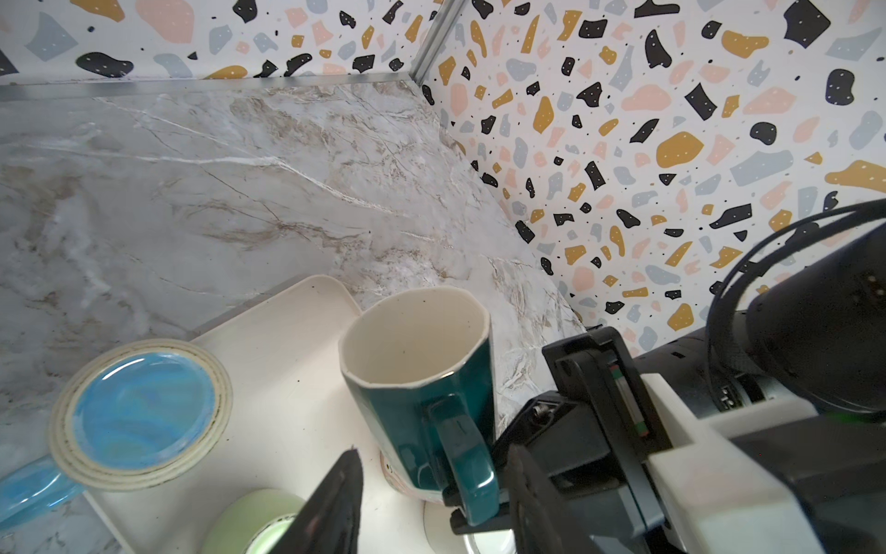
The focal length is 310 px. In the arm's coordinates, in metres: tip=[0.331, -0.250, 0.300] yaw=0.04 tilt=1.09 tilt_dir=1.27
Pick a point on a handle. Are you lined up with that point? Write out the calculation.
Handle: pixel (463, 441)
Going straight down, the gripper lands at: (276, 482)
Error right in the image: about 0.026 m
Error up in the image: about 0.011 m
Image right, in the arm's axes = (cos(yaw), sin(yaw)) = (cos(0.04), sin(0.04)) = (0.999, 0.040)
Image up, in the arm's axes = (-sin(yaw), cos(yaw)) = (-0.040, 0.999)
Move = error right * image right + error up * image up = 0.026 * (0.999, 0.040) + 0.011 * (-0.040, 0.999) = (0.026, 0.012) m
Goal = tip + move = (0.331, -0.250) + (0.026, 0.012) = (0.357, -0.238) m
Length of the move = sqrt(0.026^2 + 0.012^2) = 0.029 m
Lined up (within 0.02 m)? 0.029 >= 0.02, so no
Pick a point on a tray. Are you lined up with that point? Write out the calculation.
Tray: pixel (296, 422)
Going straight down, the gripper lands at: (276, 482)
Error right in the image: about 0.008 m
Error up in the image: about 0.052 m
Image right, in the arm's axes = (cos(yaw), sin(yaw)) = (cos(0.04), sin(0.04)) = (0.999, 0.040)
Image up, in the arm's axes = (-sin(yaw), cos(yaw)) = (-0.040, 0.999)
Move = error right * image right + error up * image up = 0.008 * (0.999, 0.040) + 0.052 * (-0.040, 0.999) = (0.006, 0.052) m
Goal = tip + move = (0.331, -0.250) + (0.006, 0.052) = (0.337, -0.198) m
Length of the move = sqrt(0.006^2 + 0.052^2) = 0.052 m
Lined up (within 0.02 m)? 0.052 >= 0.02, so no
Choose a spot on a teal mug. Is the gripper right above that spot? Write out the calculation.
Teal mug: pixel (429, 430)
Going straight down, the gripper lands at: (276, 482)
Error right in the image: about 0.023 m
Error up in the image: about 0.017 m
Image right, in the arm's axes = (cos(yaw), sin(yaw)) = (cos(0.04), sin(0.04)) = (0.999, 0.040)
Image up, in the arm's axes = (-sin(yaw), cos(yaw)) = (-0.040, 0.999)
Move = error right * image right + error up * image up = 0.023 * (0.999, 0.040) + 0.017 * (-0.040, 0.999) = (0.022, 0.018) m
Goal = tip + move = (0.331, -0.250) + (0.022, 0.018) = (0.353, -0.232) m
Length of the move = sqrt(0.022^2 + 0.018^2) = 0.028 m
Lined up (within 0.02 m)? 0.028 >= 0.02, so no
